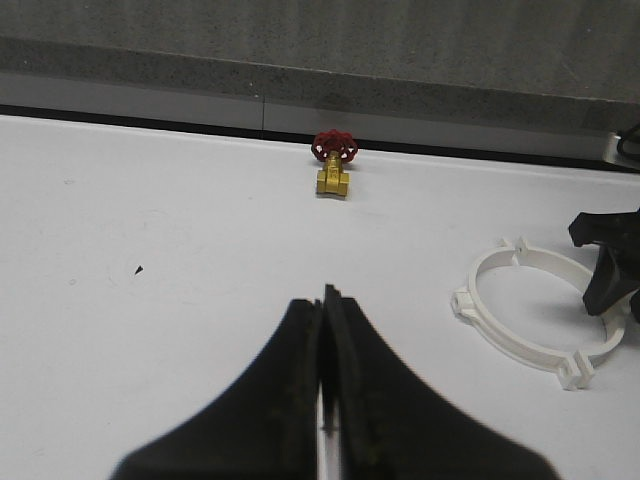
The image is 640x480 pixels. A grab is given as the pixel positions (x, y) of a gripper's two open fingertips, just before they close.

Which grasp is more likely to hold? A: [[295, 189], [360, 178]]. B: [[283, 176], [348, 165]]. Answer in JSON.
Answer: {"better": "A", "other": "slips"}

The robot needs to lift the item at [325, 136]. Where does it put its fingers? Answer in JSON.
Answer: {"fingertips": [[306, 168], [354, 173]]}

